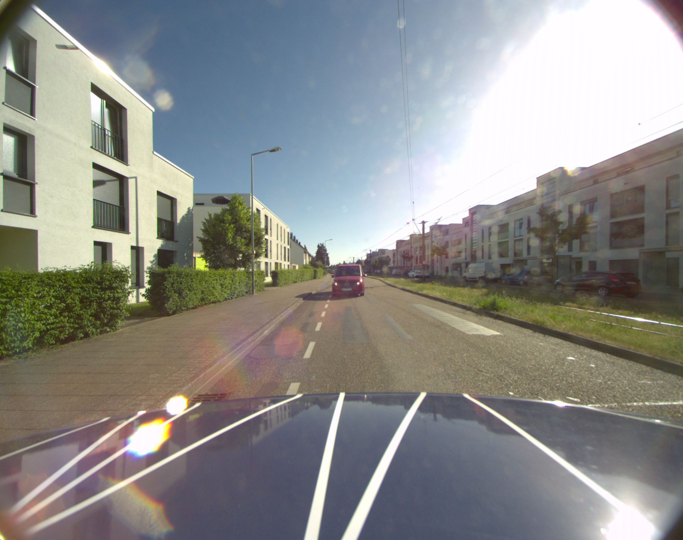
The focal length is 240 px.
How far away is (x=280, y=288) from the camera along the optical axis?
1990cm

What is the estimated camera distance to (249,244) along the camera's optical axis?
1567 cm

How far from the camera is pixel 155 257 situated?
455 inches

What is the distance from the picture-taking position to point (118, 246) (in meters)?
9.64

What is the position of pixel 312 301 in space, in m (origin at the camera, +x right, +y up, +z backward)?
(-1.70, -1.58, -13.28)

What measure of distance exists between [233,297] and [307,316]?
5.17 metres

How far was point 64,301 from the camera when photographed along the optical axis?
180 inches

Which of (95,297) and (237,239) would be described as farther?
(237,239)

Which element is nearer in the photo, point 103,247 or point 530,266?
point 103,247

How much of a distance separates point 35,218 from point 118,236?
2.60m

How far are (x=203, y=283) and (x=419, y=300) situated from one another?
969 centimetres

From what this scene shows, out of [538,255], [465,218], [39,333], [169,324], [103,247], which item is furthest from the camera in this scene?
[465,218]

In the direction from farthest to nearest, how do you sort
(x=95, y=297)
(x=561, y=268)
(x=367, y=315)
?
(x=561, y=268) → (x=367, y=315) → (x=95, y=297)

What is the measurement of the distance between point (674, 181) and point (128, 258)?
35.7 m

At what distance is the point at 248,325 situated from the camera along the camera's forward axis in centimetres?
702

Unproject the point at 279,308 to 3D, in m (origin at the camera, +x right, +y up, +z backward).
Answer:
(-2.69, -1.52, -10.23)

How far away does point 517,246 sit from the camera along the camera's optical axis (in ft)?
112

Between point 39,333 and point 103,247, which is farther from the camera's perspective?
point 103,247

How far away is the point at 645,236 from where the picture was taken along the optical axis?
65.1ft

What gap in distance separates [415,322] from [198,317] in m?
7.06

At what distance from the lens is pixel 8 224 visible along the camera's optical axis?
254 inches

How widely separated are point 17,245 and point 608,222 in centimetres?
3799

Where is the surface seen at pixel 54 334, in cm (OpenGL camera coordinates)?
(-533, -113, -443)
